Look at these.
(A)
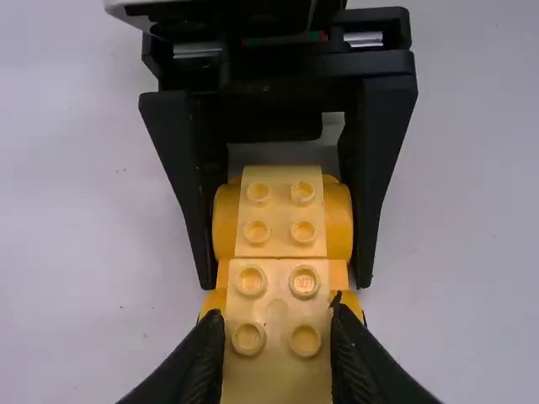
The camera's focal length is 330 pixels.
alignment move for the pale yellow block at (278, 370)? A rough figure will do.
left: 0.00 m / down: 0.01 m
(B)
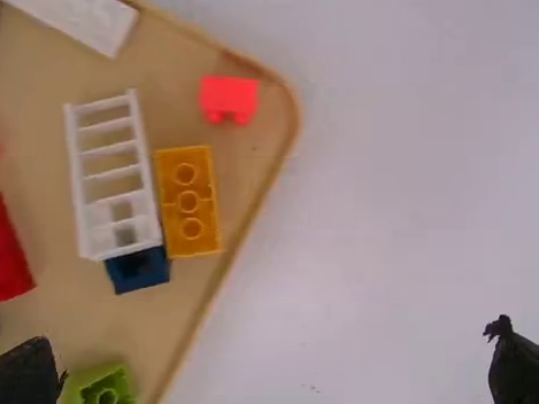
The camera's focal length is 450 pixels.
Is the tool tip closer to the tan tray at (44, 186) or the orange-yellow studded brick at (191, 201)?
the orange-yellow studded brick
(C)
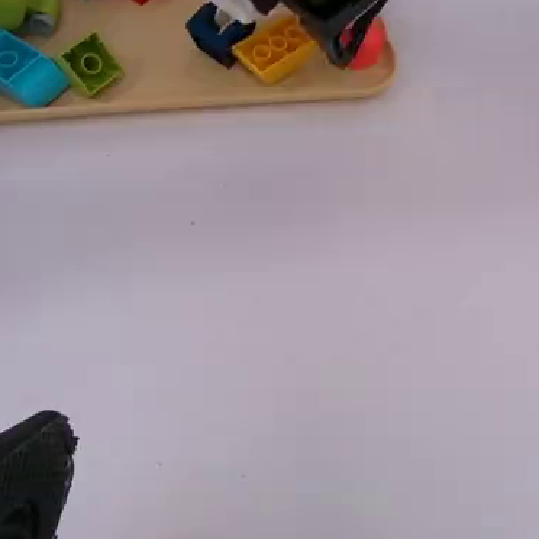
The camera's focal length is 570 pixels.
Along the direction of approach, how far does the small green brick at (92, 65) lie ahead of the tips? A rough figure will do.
0.33 m
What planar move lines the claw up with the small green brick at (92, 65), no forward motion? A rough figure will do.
left: 0.18 m / up: 0.01 m
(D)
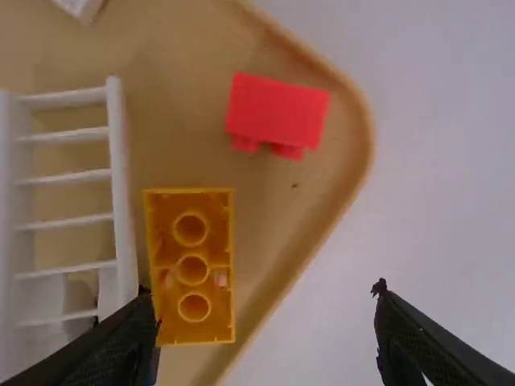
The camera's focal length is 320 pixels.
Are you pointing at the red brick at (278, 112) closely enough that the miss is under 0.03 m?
nope
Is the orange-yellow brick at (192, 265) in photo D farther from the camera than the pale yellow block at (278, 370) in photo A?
yep
